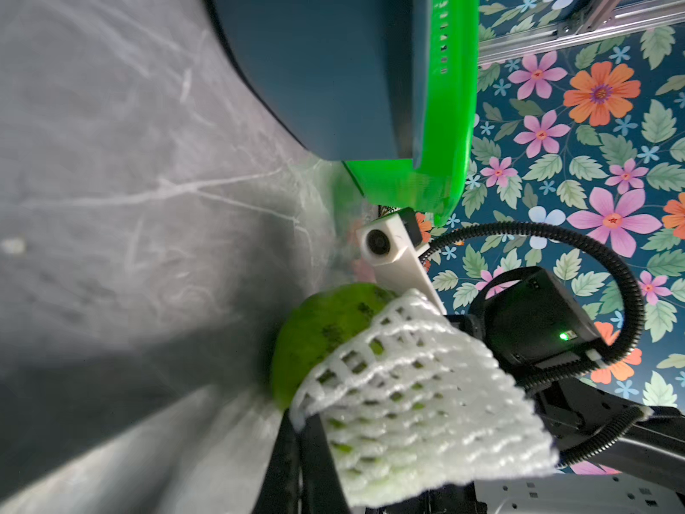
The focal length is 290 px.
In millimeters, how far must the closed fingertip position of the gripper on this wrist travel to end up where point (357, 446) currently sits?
19

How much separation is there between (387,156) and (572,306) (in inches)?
7.13

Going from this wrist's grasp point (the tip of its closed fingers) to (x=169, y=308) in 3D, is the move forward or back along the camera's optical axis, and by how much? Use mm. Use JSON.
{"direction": "back", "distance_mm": 20}

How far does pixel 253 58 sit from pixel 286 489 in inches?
4.59

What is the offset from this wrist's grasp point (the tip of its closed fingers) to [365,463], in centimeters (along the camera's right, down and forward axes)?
(1.9, 1.3, 0.2)

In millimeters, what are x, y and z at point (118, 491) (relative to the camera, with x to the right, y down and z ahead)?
(-52, 51, 60)

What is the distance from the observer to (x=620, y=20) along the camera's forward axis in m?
0.650

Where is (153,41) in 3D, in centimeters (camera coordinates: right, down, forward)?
(-4.9, -5.2, 6.8)

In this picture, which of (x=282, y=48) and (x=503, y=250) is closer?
(x=282, y=48)

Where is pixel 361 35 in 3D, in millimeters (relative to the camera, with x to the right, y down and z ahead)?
(4, -57, 81)

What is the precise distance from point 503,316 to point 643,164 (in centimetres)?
67.8

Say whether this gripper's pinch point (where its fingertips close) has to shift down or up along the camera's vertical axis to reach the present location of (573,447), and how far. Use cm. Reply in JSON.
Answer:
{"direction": "down", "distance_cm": 9.6}

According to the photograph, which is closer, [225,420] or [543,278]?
[225,420]

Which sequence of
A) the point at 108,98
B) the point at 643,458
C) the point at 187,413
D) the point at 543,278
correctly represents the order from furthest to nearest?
the point at 643,458 → the point at 543,278 → the point at 187,413 → the point at 108,98

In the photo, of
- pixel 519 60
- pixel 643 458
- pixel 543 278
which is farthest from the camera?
pixel 519 60

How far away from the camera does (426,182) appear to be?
0.246 metres

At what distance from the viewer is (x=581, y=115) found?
698 mm

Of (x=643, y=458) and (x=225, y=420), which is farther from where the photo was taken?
(x=643, y=458)

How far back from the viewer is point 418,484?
10.5 centimetres

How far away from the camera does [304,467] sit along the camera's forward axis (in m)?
0.072

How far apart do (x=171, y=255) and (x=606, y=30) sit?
92.9cm

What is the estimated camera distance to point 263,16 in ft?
0.272

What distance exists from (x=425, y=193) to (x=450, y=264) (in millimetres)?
555

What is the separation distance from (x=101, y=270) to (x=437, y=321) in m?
0.113

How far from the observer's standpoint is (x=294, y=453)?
7.6cm

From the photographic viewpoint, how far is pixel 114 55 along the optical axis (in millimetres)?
58

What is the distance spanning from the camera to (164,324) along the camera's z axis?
0.073m
